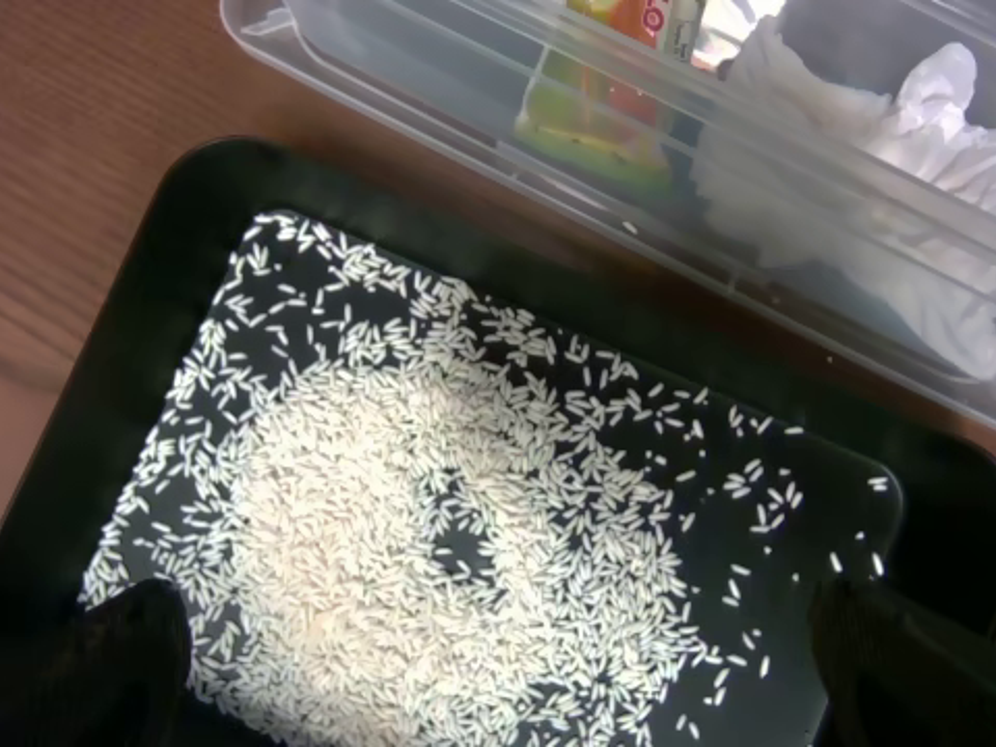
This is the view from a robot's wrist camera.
**8 cm forward along the gripper axis — would that still leave it short of the white tissue near [984, 164]? True or false?**
true

**20 cm forward along the gripper axis — would that still leave it short of the black tray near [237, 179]? True or false?**
false

**In the wrist cam view, is the black tray up or down from where the gripper points, and by how much? Give it in centimeters. A rough figure will do.**
up 3

**The white tissue near [984, 164] is the target. How far do I shift sideways and vertically to align? Give it in centimeters. A rough figure will do.**
right 15, up 4

